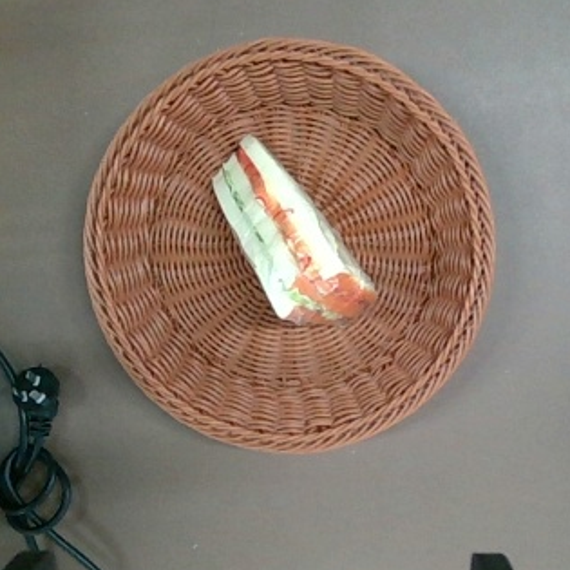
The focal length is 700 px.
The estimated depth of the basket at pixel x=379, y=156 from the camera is 52.3cm.
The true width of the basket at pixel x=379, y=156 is 28.8cm.
